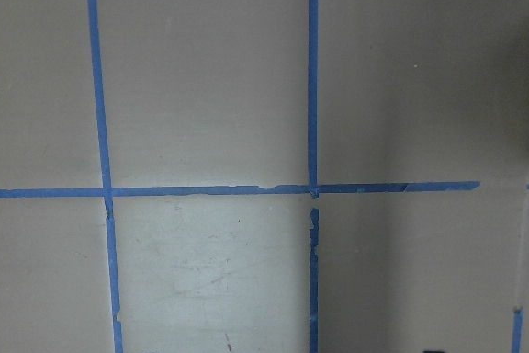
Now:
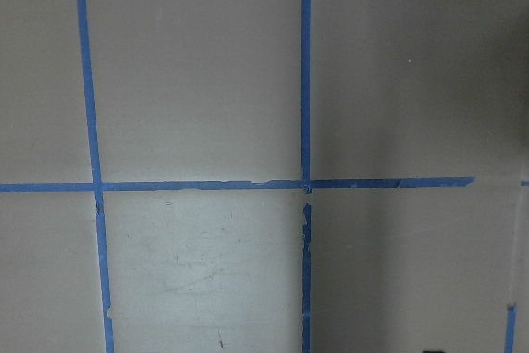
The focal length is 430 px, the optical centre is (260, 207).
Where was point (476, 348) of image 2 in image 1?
[482, 352]
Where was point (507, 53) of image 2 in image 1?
[511, 59]
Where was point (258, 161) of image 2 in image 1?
[265, 166]
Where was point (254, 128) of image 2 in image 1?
[262, 133]
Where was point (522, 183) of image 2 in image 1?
[528, 187]
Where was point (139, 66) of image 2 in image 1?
[148, 73]
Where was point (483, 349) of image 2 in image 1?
out of view
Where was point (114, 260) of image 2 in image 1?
[123, 264]
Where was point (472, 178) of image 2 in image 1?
[478, 182]
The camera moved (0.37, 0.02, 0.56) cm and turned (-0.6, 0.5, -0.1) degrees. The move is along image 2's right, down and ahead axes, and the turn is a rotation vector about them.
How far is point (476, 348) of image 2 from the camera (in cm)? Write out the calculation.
Same point in image 1: (482, 352)
Lens distortion: small
Corrected for the turn = (482, 352) rotated by (0.6, -0.5, 0.1) degrees = (476, 347)
Parallax in y = 347 - 348 = -1 px, too small to triangulate
Depth ~ 46.2 cm
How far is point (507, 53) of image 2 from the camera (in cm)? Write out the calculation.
Same point in image 1: (511, 59)
Lens distortion: small
Corrected for the turn = (511, 59) rotated by (0.6, -0.5, 0.1) degrees = (507, 55)
Parallax in y = 55 - 53 = 2 px, too small to triangulate
Depth ~ 40.9 cm
